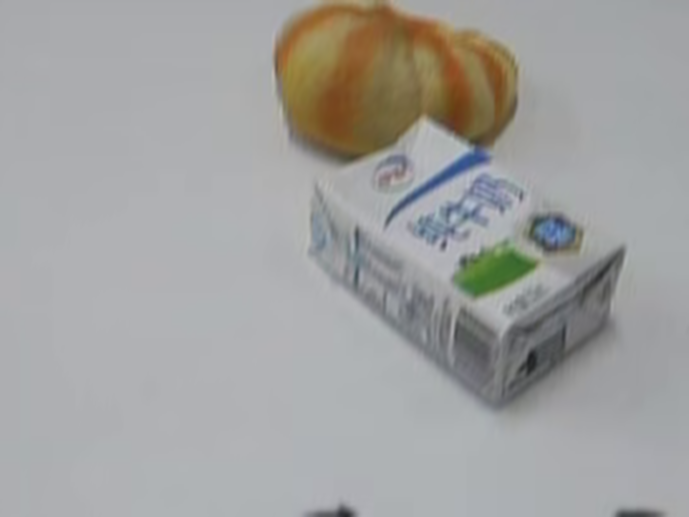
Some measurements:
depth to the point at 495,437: 16.2 inches
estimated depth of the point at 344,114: 19.6 inches
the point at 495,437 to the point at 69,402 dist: 5.7 inches
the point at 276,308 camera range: 18.0 inches
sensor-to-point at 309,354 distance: 17.3 inches
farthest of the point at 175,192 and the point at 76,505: the point at 175,192
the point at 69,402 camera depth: 16.9 inches
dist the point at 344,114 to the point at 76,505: 7.3 inches
